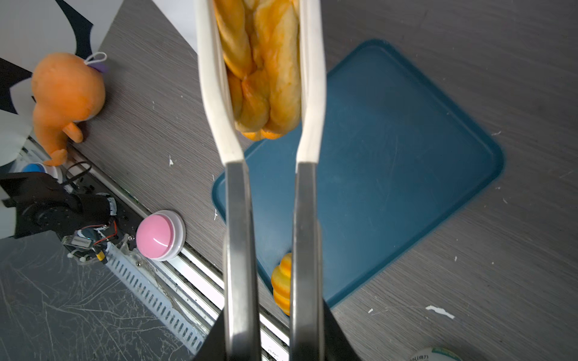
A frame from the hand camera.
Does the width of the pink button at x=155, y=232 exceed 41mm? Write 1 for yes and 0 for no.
1
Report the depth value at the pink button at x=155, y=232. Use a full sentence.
In camera coordinates, the pink button at x=155, y=232 has a depth of 35.3cm.
